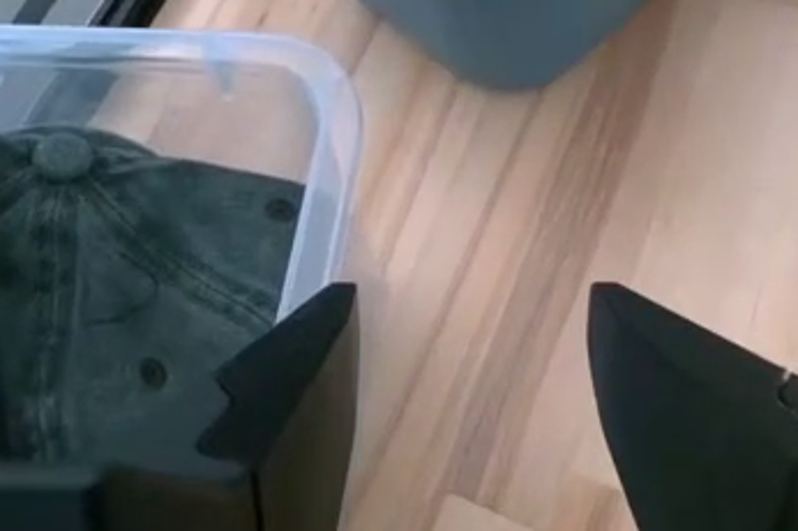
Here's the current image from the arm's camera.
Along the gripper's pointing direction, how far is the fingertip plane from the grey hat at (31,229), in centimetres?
10.4 centimeters
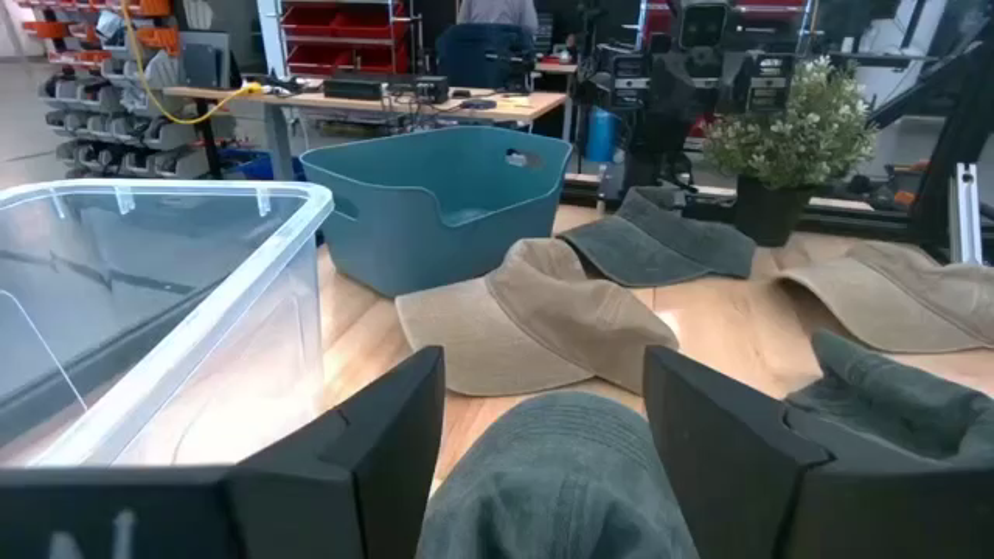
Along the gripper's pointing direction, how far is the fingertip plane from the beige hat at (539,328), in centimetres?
24.5 centimeters
